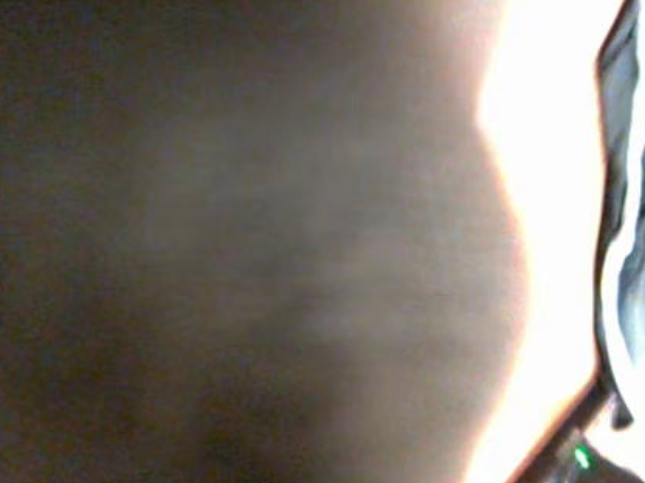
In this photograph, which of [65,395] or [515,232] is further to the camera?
[515,232]

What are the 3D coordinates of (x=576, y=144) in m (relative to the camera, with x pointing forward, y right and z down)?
(0.376, 0.187, -0.072)

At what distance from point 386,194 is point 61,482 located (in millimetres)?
186

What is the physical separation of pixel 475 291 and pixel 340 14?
211 mm

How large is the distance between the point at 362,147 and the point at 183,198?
0.09 metres

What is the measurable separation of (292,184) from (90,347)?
0.327 feet

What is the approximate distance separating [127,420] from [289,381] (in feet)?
0.26

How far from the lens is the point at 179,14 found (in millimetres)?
159

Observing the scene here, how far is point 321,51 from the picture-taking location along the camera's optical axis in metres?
0.20

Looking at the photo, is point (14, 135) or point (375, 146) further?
point (375, 146)

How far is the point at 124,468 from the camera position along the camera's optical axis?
20.4 cm

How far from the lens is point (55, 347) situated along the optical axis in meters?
0.17

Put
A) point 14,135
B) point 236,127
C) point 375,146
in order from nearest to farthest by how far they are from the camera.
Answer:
1. point 14,135
2. point 236,127
3. point 375,146

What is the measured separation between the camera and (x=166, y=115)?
0.17 meters

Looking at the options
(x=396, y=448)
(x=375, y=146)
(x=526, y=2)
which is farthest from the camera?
(x=396, y=448)

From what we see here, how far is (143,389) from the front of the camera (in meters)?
0.20

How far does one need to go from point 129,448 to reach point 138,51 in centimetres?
15.3

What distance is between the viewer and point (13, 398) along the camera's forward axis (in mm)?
165

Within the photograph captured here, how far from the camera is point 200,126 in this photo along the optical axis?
17.6 centimetres

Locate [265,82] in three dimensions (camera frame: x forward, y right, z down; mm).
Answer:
(188, -22, -60)

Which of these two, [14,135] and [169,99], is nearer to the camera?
[14,135]

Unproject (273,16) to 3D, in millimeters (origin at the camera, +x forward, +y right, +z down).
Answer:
(181, -18, -83)

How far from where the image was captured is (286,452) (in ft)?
0.87
